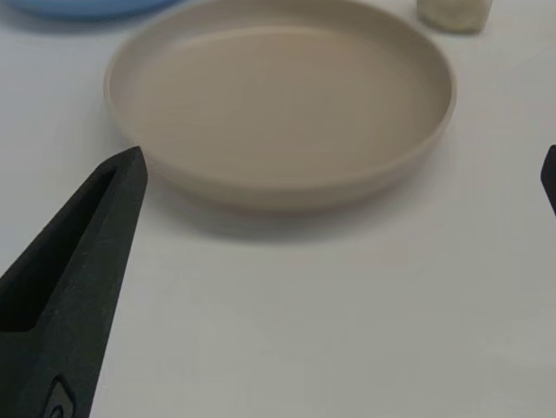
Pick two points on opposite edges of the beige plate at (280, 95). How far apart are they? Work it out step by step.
True size ≈ 20.1 cm
Edge pixels: (105, 101), (455, 101)
Size in the image = 455 - 105 = 350 px
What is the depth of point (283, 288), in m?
0.247
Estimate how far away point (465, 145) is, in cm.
32.4
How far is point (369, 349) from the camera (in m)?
0.224
